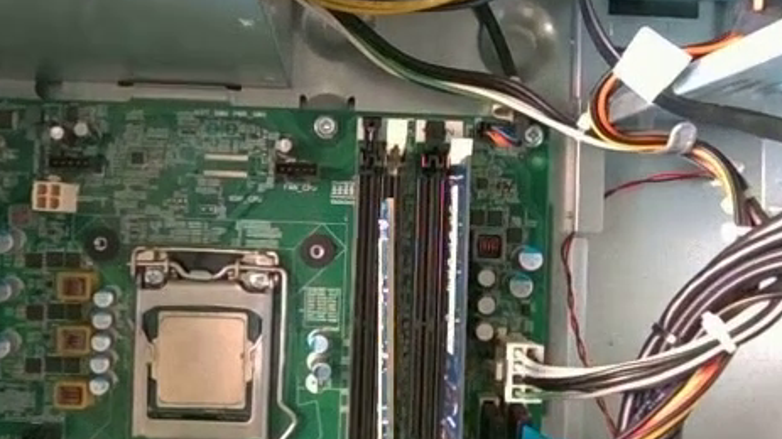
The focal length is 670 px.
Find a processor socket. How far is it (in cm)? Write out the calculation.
Position in the image: (208, 304)
Opposite edges: (135, 354), (282, 354)
Apparent size = 282 - 135 = 147 px
Actual size ≈ 5.0 cm
Depth = focal length * actual size / apparent size = 670 * 5.0 / 147 = 22.8 cm
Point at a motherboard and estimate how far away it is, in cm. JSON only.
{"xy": [122, 299], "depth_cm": 23.0}
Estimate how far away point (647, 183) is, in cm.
24.9
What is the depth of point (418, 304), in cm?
21.9
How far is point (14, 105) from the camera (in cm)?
23.4
